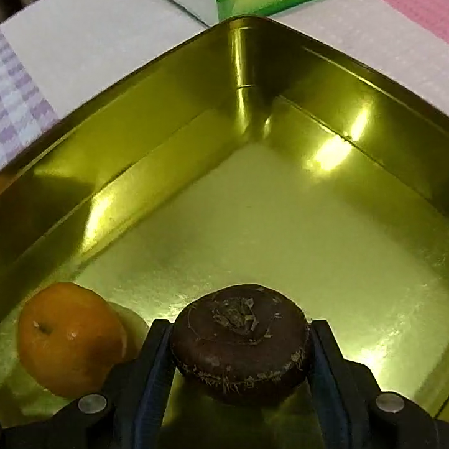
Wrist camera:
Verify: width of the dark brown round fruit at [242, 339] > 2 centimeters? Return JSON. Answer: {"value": true}
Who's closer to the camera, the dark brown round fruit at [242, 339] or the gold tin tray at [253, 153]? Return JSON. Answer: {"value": "dark brown round fruit"}
